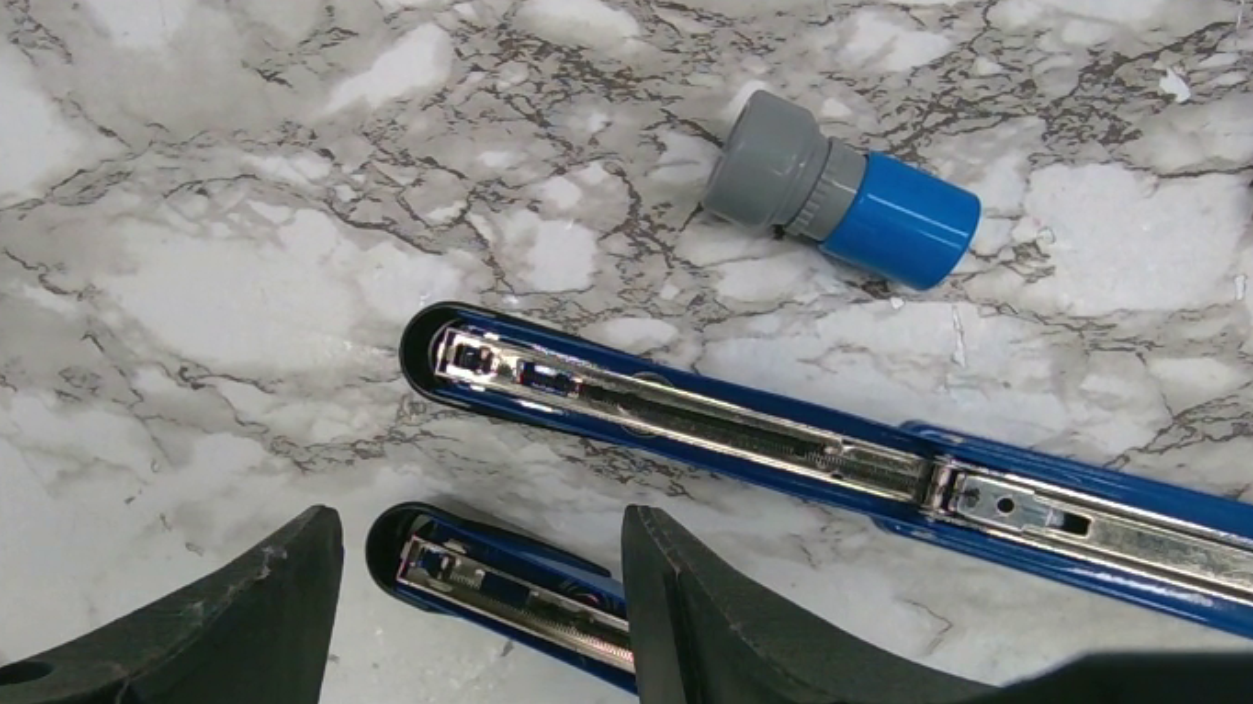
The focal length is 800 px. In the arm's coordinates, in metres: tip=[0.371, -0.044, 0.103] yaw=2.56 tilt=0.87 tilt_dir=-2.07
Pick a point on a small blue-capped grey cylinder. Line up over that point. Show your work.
Small blue-capped grey cylinder: pixel (886, 219)
Spot straight below the gripper: (525, 485)
Error right in the picture ≈ 0.094 m
Error up in the picture ≈ 0.069 m
Picture right, in the arm's axes = (cos(yaw), sin(yaw)) = (cos(2.56), sin(2.56)) = (-0.836, 0.549)
Picture up, in the arm's axes = (-sin(yaw), cos(yaw)) = (-0.549, -0.836)
Move = error right × picture right + error up × picture up = 0.094 × (-0.836, 0.549) + 0.069 × (-0.549, -0.836) = (-0.116, -0.006) m
New position = tip + move = (0.371, -0.044) + (-0.116, -0.006) = (0.255, -0.050) m
Length of the move = √((-0.116)² + (-0.006)²) = 0.116 m
Lined up before the move (within 0.02 m)? 0.116 ≥ 0.02, so no
